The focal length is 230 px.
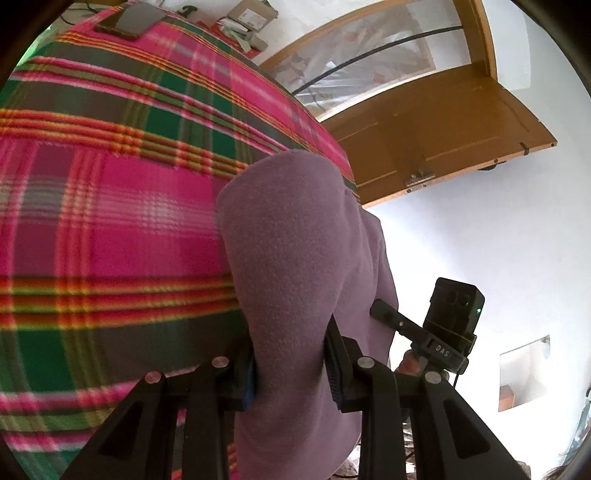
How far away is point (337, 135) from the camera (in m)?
1.331

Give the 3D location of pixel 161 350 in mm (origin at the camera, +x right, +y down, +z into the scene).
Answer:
(-86, 60, 121)

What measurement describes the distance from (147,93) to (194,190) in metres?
0.122

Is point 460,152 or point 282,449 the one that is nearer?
point 282,449

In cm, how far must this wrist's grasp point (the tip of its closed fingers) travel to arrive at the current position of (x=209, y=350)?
7.2

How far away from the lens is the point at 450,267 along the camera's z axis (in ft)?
3.447

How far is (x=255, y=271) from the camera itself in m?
0.095

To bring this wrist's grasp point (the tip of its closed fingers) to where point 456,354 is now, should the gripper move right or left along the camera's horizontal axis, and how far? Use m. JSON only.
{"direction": "right", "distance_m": 0.173}

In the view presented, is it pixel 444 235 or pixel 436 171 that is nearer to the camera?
pixel 436 171

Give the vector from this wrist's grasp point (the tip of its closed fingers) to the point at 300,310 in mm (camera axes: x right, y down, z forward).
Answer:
(3, -13, -36)

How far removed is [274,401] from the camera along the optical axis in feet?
0.289

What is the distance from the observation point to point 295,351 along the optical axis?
92 millimetres

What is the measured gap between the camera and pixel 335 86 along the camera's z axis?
1.250 meters

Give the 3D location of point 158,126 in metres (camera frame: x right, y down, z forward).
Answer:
(-0.121, -0.118, 0.150)

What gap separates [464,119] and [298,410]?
1434 mm

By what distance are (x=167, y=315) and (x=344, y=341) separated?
113 millimetres

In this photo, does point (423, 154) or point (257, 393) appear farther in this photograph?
point (423, 154)

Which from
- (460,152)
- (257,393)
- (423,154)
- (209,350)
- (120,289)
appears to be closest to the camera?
(257,393)

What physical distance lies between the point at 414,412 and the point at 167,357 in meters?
0.142

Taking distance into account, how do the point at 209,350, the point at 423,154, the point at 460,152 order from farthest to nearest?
the point at 423,154, the point at 460,152, the point at 209,350

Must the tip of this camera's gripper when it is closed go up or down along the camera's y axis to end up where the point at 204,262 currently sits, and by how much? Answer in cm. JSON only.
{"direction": "up", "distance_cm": 3.2}

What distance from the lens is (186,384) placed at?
7.1 cm

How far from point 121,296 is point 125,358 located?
39mm

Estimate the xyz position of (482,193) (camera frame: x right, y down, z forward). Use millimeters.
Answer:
(1096, -380, 934)

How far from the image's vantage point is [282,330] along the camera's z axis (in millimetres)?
92

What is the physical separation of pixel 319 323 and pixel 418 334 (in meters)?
0.169

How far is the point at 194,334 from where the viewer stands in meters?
0.144
